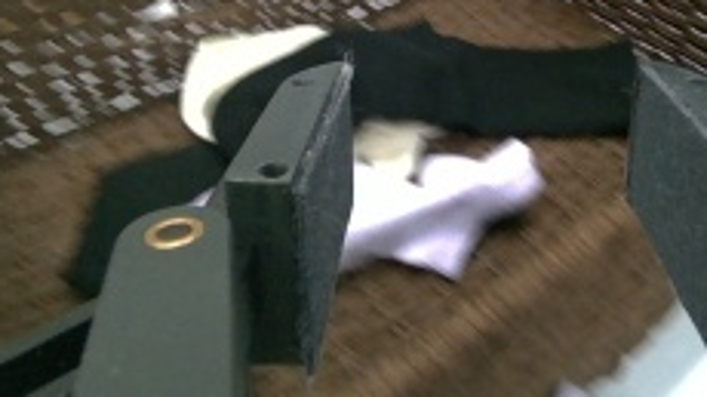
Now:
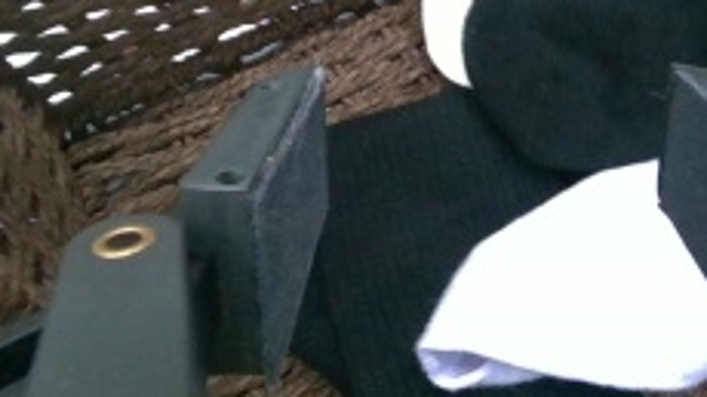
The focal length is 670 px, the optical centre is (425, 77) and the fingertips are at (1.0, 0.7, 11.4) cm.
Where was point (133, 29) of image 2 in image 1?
out of view
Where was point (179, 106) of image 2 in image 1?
[13, 172]
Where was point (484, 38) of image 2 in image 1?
[225, 114]
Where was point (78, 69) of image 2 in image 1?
out of view
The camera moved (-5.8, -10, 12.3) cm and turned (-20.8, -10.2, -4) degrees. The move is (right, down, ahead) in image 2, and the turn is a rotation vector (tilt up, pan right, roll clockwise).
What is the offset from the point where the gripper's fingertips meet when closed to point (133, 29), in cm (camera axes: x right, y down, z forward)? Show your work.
Same point in image 1: out of view, so can't triangulate
Depth ≈ 20.1 cm
Right of the camera = (x − centre x) × depth ÷ focal length = (133 − 425) × 20.1 ÷ 670 = -8.8 cm
Down from the camera = (y − centre y) × depth ÷ focal length = (29 − 77) × 20.1 ÷ 670 = -1.4 cm
Offset = (right, down, depth) − fingertips = (-8.8, -1.4, 20.1) − (1.0, 0.7, 11.4) = (-9.8, -2.1, 8.7) cm
Would closing now pinch that exact spot? no
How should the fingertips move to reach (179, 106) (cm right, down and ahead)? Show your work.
Same point in image 1: (13, 172)
Lens distortion: small
Without the rotation = (13, 172) rotated by (20.8, 10.2, 4) degrees = (160, -96)
Parallax in y = -96 − 106 = -202 px
Pixels from centre = -96 − 77 = -173 px
Depth = (focal length × move down − pixels from centre × move ahead) ÷ parallax = (670 × (-10) − (-173) × 12.3) ÷ (-202) = (-6700 − (-2127.9)) ÷ (-202) = -4572.1 ÷ (-202) = 22.6 cm
Right of the camera = (x − centre x) × depth ÷ focal length = (179 − 425) × 22.6 ÷ 670 = -8.3 cm
Down from the camera = (y − centre y) × depth ÷ focal length = (106 − 77) × 22.6 ÷ 670 = 1.0 cm
Offset = (right, down, depth) − fingertips = (-8.3, 1.0, 22.6) − (1.0, 0.7, 11.4) = (-9.3, 0.3, 11.2) cm
Would closing now pinch that exact spot? no
